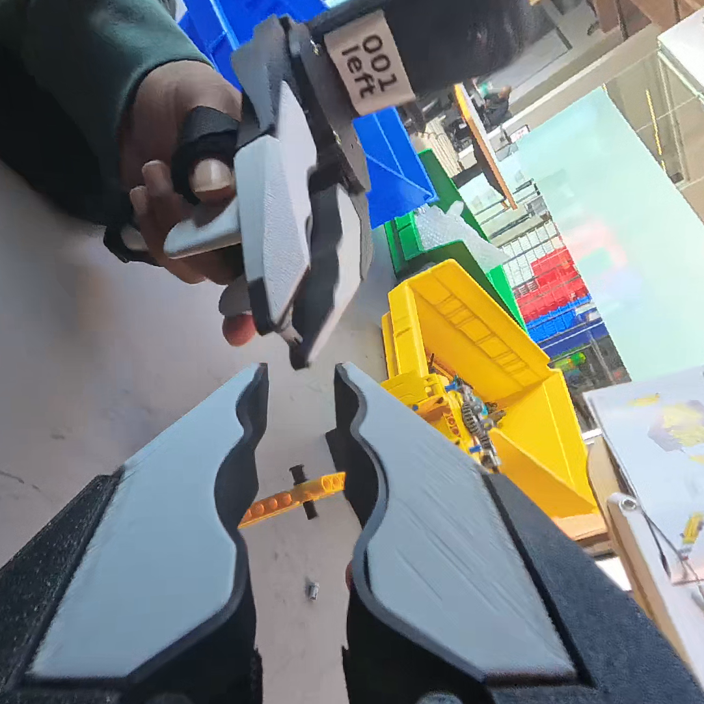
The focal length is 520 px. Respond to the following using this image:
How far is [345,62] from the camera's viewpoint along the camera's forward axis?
25.6 cm

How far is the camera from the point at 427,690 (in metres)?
0.064

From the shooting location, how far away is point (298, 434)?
376 millimetres

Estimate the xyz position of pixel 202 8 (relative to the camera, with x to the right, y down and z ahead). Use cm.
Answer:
(-13.1, -28.6, 48.1)

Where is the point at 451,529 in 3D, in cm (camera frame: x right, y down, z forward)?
(1.5, 2.9, 8.2)

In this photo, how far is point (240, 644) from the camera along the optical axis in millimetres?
66

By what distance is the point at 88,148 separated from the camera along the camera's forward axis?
0.287 meters

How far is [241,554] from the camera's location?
74 millimetres

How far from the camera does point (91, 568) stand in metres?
0.069

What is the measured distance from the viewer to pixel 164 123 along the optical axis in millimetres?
242

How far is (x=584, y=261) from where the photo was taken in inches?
209.90

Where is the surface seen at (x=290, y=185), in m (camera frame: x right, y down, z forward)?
(-0.021, -0.051, 0.173)
